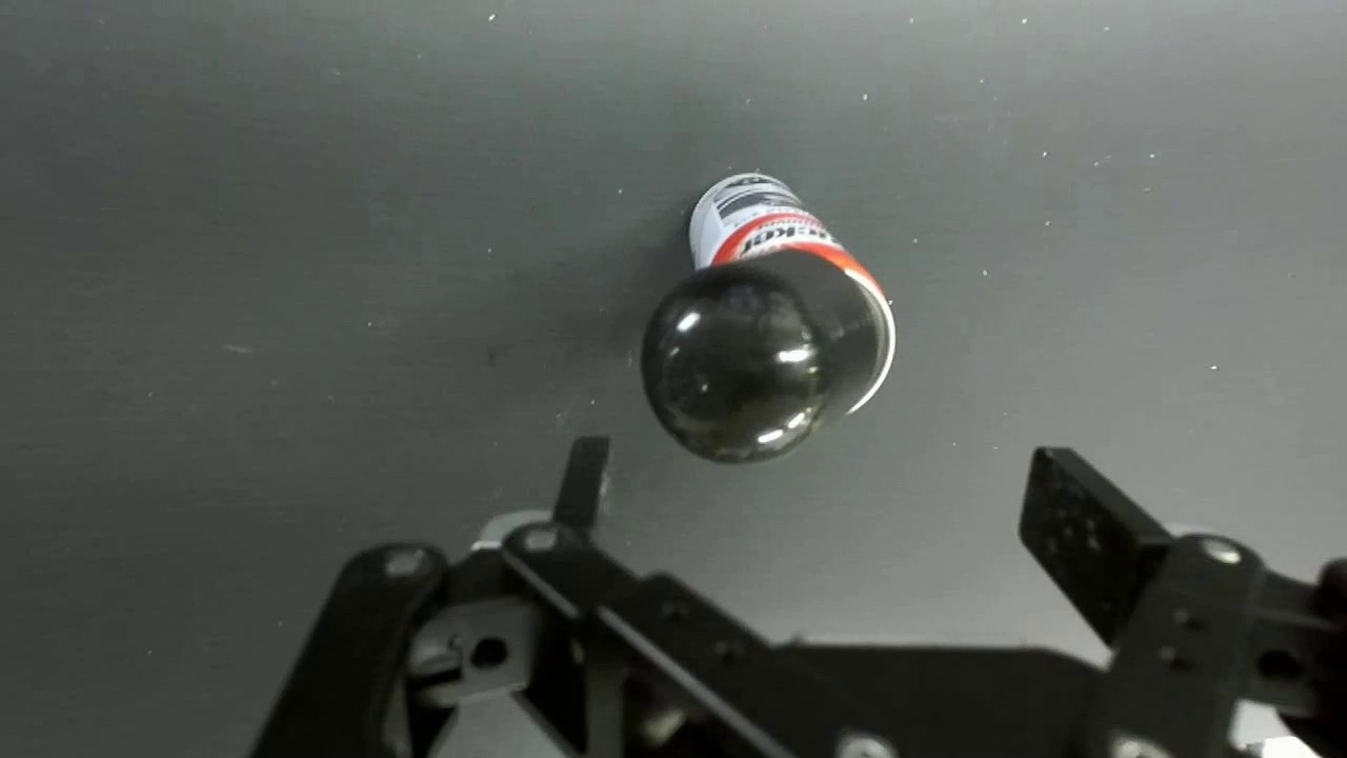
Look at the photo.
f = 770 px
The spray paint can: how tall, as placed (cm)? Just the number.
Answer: 18.4
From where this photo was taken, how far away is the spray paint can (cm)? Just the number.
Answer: 18.4
